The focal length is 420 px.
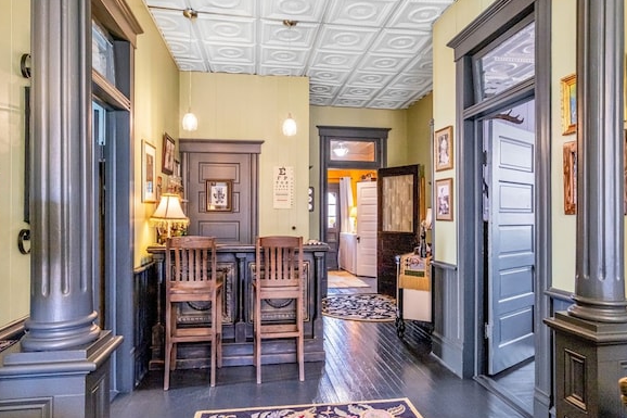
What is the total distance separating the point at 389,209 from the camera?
7134 mm

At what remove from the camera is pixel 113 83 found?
3299 mm

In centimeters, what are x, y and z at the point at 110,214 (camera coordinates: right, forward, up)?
(-157, 327, -4)

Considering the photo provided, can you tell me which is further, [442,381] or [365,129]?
[365,129]

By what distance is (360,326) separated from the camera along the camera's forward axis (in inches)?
206

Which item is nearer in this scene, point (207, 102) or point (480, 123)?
point (480, 123)

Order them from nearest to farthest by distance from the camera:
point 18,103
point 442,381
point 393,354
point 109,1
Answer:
point 18,103
point 109,1
point 442,381
point 393,354

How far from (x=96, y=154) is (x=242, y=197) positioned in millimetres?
2621

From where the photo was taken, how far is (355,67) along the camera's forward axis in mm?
5349

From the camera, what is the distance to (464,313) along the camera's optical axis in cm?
359

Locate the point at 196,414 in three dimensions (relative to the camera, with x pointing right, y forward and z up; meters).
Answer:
(-0.79, 2.87, -1.40)

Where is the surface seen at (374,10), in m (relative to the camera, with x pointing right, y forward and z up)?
(0.55, 3.77, 1.79)

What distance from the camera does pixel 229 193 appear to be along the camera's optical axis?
18.7 ft

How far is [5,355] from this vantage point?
1451mm

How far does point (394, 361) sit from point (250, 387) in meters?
1.39

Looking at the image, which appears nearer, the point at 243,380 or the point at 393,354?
the point at 243,380

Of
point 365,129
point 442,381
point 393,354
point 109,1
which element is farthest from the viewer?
point 365,129

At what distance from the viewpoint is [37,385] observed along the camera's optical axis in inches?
56.2

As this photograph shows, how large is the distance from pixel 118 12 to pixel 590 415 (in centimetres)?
365

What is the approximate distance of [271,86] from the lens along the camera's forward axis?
5.74 m

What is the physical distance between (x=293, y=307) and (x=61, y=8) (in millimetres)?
3030

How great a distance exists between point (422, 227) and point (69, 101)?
4.27 metres

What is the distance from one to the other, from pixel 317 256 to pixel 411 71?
9.63 ft
